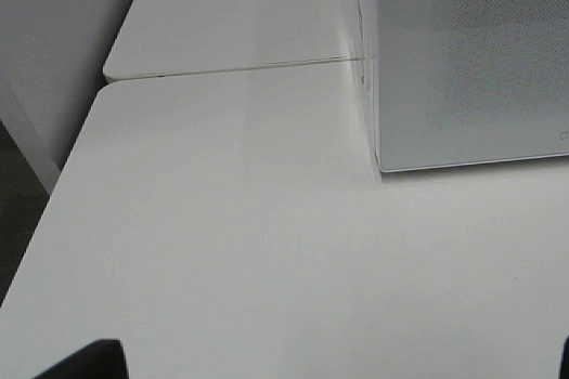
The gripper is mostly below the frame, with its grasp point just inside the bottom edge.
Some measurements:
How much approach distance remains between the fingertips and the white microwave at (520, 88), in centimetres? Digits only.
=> 36.0
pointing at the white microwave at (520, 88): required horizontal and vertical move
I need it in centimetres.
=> right by 15.2 and up by 2.9
